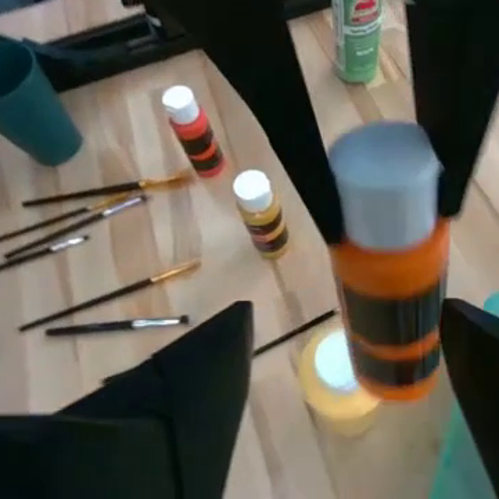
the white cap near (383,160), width approx. 0.9 inches
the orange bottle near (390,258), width approx. 1.2 inches
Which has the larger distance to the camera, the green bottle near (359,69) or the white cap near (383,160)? the green bottle
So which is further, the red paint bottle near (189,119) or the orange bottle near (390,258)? the red paint bottle
